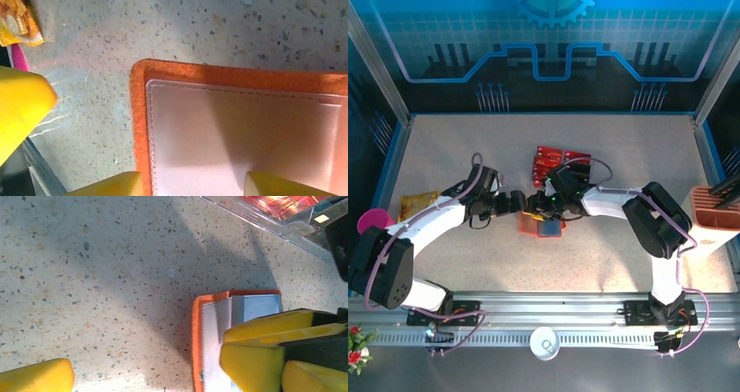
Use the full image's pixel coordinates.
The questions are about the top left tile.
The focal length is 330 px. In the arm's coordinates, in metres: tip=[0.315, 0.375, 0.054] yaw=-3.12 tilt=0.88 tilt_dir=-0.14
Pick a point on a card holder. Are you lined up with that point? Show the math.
Card holder: pixel (254, 130)
Spot straight below the gripper: (223, 170)
Gap right in the picture ~ 0.006 m
Gap up in the picture ~ 0.015 m
Picture right, in the arm's axes = (cos(yaw), sin(yaw)) = (cos(-3.12), sin(-3.12)) = (-1.000, -0.022)
Picture up, in the arm's axes = (-sin(yaw), cos(yaw)) = (0.022, -1.000)
Move = gap right * picture right + gap up * picture up = 0.006 * (-1.000, -0.022) + 0.015 * (0.022, -1.000) = (-0.006, -0.015) m
New position = tip + move = (0.315, 0.375) + (-0.006, -0.015) = (0.309, 0.360) m
Distance to move = sqrt((-0.006)**2 + (-0.015)**2) = 0.016 m
Lined up (within 0.02 m)? 0.016 < 0.02, so yes
